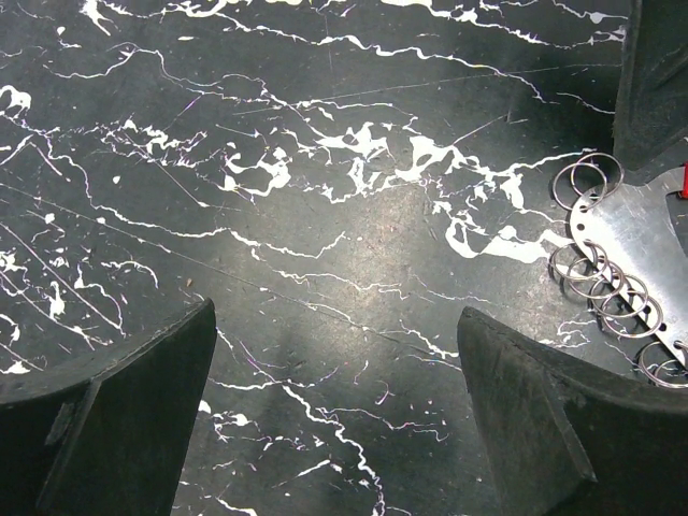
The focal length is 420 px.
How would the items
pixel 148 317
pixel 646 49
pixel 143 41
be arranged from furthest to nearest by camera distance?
1. pixel 143 41
2. pixel 148 317
3. pixel 646 49

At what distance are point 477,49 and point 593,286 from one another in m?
0.145

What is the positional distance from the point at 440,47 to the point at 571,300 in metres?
0.158

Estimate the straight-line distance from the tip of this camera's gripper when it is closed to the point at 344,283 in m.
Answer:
0.075

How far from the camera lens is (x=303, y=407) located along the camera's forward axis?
214 millimetres

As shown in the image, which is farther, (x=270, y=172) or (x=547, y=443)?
(x=270, y=172)

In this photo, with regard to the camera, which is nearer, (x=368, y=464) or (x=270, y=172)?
(x=368, y=464)

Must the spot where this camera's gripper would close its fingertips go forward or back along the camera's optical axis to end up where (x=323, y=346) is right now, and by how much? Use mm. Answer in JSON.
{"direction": "forward", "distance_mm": 70}

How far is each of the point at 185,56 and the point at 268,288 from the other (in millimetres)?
162

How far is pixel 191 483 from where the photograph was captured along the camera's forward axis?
0.705ft

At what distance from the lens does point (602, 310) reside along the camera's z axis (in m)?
0.203

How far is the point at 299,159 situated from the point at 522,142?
122mm

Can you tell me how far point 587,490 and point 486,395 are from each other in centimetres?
4.7

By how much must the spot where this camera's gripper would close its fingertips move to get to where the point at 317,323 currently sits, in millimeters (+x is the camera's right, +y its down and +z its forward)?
(-8, 14, 72)

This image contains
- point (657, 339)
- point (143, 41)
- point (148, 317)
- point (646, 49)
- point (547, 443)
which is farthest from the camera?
point (143, 41)

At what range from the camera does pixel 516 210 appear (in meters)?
0.218

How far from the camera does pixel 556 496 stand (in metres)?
0.079

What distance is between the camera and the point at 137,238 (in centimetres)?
24.7

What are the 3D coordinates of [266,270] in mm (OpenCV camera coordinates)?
(-38, 5, 231)

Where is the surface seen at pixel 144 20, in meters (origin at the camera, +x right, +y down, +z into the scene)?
(-0.128, -0.160, 0.278)

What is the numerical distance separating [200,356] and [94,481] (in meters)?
0.059

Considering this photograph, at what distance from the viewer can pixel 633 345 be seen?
7.79 inches

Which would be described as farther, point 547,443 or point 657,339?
point 657,339

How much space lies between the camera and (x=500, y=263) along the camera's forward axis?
8.43 inches

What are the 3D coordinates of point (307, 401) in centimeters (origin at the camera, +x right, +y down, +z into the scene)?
(-1.4, 7.2, 21.5)

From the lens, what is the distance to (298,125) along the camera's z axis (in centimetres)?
24.6

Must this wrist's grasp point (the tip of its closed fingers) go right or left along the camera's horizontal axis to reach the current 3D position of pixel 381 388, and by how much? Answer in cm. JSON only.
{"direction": "right", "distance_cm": 2.4}
